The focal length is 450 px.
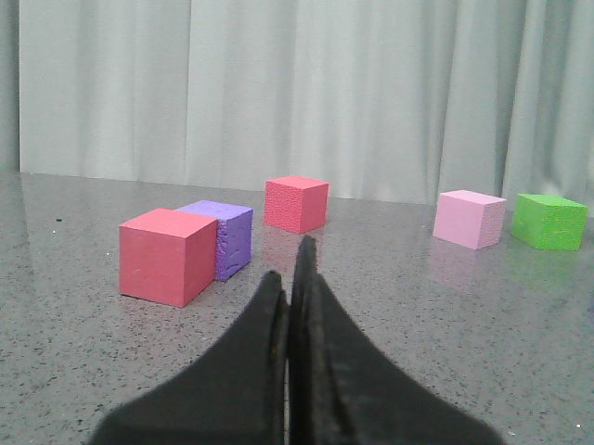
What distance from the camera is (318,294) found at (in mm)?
96

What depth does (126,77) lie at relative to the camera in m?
0.769

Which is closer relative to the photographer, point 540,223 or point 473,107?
point 540,223

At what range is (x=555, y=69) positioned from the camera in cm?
75.6

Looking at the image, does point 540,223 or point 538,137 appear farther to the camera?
point 538,137

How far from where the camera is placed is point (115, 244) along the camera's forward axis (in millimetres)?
500

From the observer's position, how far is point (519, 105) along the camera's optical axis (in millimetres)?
748

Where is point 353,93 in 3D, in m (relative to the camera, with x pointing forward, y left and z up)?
(0.762, -0.093, 0.182)

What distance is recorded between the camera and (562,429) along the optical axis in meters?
0.264

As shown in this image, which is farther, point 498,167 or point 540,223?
point 498,167

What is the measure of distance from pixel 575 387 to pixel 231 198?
0.539 meters

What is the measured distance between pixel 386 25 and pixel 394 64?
0.062m

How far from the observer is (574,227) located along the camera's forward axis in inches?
23.36

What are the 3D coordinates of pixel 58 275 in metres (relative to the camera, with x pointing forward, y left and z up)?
(0.412, 0.214, -0.066)

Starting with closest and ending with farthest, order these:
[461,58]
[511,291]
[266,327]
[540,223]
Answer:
[266,327] < [511,291] < [540,223] < [461,58]

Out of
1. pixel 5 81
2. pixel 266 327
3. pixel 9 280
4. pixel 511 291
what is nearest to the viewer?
pixel 266 327

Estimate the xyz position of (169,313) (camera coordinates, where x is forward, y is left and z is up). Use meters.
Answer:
(0.360, 0.101, -0.088)

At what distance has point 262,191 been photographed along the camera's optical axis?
0.804 meters

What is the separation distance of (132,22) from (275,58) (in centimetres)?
24.0

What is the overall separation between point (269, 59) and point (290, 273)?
0.433 meters

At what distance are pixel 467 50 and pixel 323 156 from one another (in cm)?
28.3

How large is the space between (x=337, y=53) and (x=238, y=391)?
0.746 metres

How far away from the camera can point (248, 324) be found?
3.37 inches
